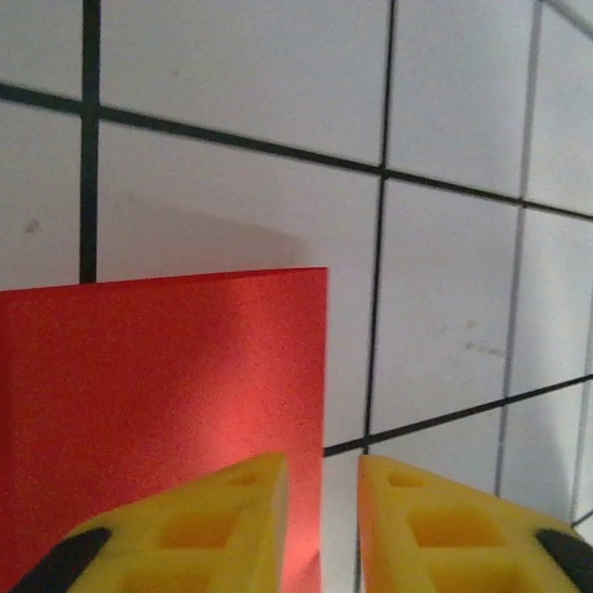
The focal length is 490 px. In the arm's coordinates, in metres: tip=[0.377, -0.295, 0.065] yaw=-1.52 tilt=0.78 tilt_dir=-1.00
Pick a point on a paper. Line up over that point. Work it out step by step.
Paper: at (132, 395)
Spot straight below the gripper: (223, 424)
Gap right in the image ≈ -0.022 m
Gap up in the image ≈ 0.012 m
Image right, in the arm's axes = (cos(yaw), sin(yaw)) = (cos(-1.52), sin(-1.52)) = (0.051, -0.999)
Image up, in the arm's axes = (-sin(yaw), cos(yaw)) = (0.999, 0.051)
Move = gap right * image right + gap up * image up = -0.022 * (0.051, -0.999) + 0.012 * (0.999, 0.051) = (0.011, 0.023) m
New position = tip + move = (0.377, -0.295) + (0.011, 0.023) = (0.388, -0.272) m
Length of the move = sqrt(0.011^2 + 0.023^2) = 0.025 m
Lined up before moving (within 0.02 m)? 0.025 >= 0.02, so no
